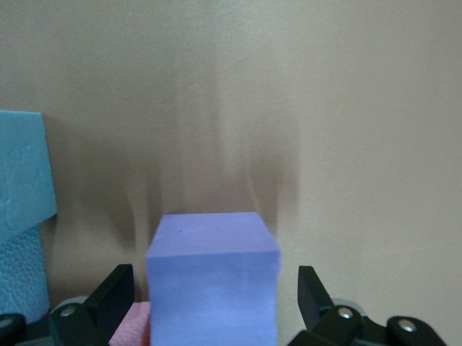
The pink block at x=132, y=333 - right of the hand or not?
No
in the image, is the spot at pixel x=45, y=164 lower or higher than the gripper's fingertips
In the image, the spot at pixel x=45, y=164 appears higher than the gripper's fingertips.
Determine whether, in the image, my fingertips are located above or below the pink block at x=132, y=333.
In the image, the fingertips are above the pink block at x=132, y=333.
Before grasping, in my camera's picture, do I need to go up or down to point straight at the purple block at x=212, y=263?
Go up.
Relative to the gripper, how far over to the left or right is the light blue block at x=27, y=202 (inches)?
Just about 3.7 inches left.
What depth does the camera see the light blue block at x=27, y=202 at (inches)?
Approximately 5.6 inches.
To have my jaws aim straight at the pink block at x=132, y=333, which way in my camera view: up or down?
The gripper should go down.
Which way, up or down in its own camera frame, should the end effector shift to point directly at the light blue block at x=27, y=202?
Go up.
